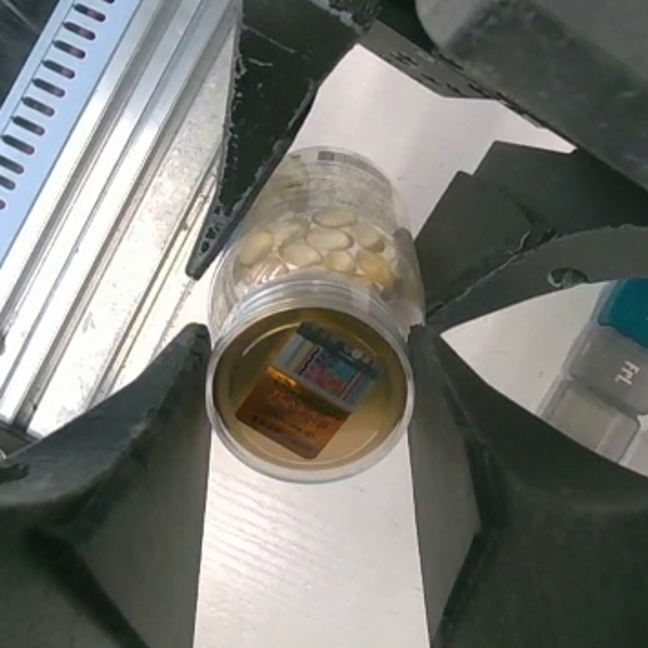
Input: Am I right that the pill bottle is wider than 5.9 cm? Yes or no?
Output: no
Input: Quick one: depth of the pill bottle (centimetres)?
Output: 13.1
